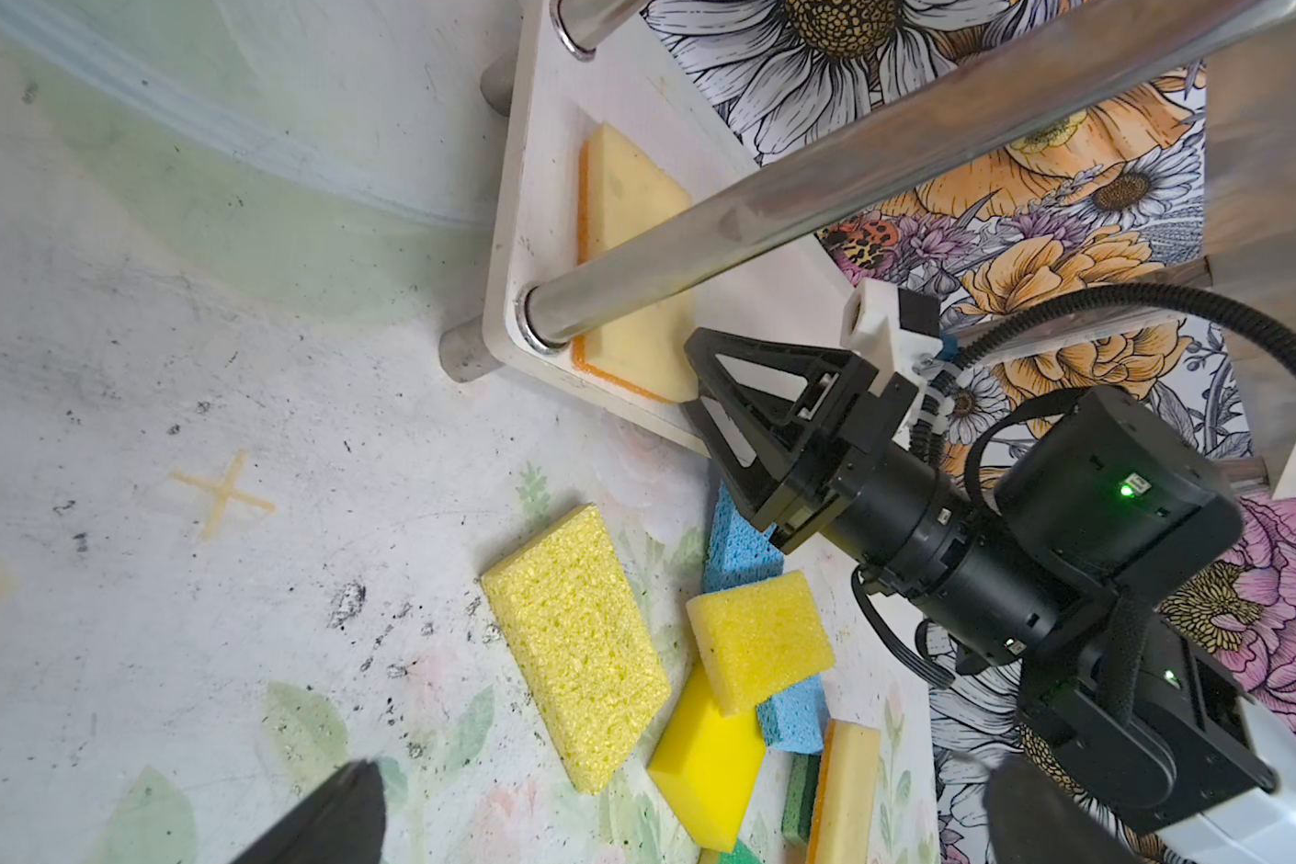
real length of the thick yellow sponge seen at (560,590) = 124 mm
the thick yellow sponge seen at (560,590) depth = 318 mm
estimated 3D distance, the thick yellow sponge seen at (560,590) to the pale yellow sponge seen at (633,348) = 123 mm
